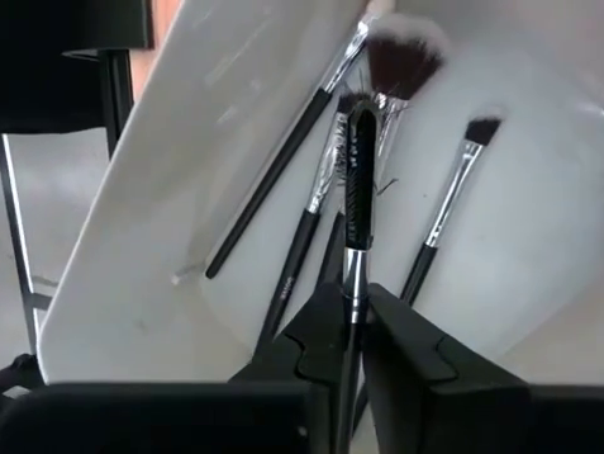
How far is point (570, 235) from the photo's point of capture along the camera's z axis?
0.137 m

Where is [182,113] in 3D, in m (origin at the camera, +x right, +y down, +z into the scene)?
(-0.035, -0.033, 0.122)

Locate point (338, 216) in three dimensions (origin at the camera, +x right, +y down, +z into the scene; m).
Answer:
(0.015, -0.004, 0.168)

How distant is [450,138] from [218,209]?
10.0 centimetres

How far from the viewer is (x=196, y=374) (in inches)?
6.72

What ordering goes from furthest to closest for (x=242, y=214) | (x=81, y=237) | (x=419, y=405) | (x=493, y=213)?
(x=242, y=214)
(x=493, y=213)
(x=81, y=237)
(x=419, y=405)

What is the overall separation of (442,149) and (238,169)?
3.29 inches

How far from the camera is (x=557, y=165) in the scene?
0.441 feet

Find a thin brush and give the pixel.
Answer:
(360, 165)

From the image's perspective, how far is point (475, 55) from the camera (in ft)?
0.450

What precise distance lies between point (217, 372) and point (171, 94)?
119mm

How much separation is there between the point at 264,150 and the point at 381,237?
2.45 inches

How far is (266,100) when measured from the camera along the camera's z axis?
16.7 cm

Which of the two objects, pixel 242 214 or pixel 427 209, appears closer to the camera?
pixel 427 209

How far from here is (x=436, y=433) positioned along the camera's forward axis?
2.16 inches

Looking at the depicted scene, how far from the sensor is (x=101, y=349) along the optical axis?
0.143 m

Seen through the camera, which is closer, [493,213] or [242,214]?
[493,213]

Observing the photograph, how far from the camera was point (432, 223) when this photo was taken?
155mm
